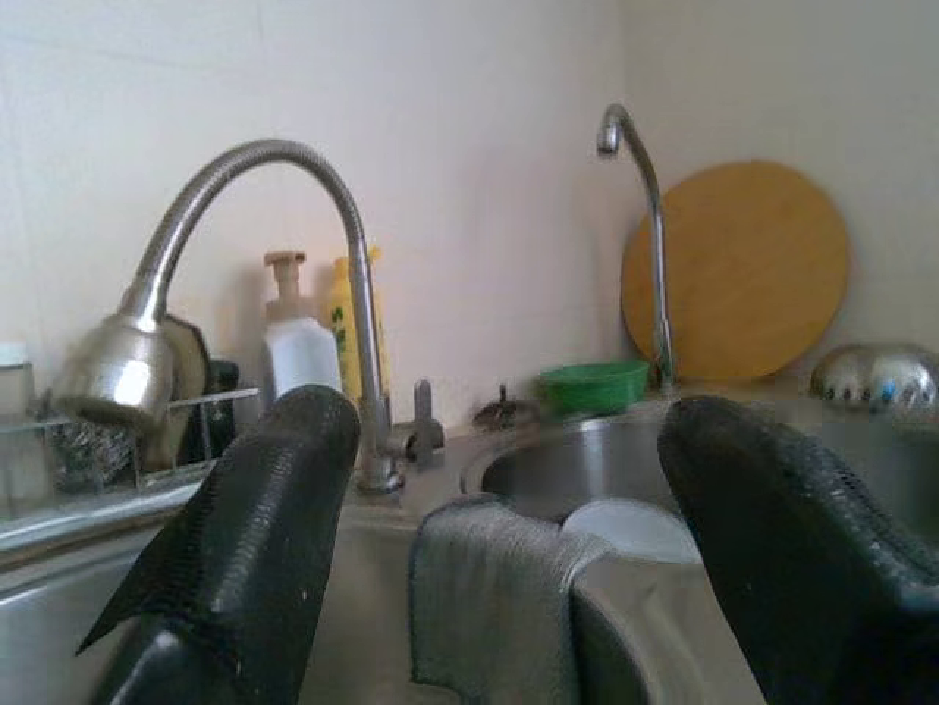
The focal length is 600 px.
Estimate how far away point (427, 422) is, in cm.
45.9
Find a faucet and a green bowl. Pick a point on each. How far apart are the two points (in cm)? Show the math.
Faucet: pixel (618, 128), depth ≈ 61.0 cm
Green bowl: pixel (618, 388), depth ≈ 66.4 cm
Difference across the image ≈ 27.1 cm
Depth difference = 66.4 − 61.0 = 5.4 cm
Straight-line distance = √(difference across the image² + depth difference²) = √(27.1² + 5.4²) = 27.6 cm
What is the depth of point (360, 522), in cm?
42.0
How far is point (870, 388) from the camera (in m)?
0.580
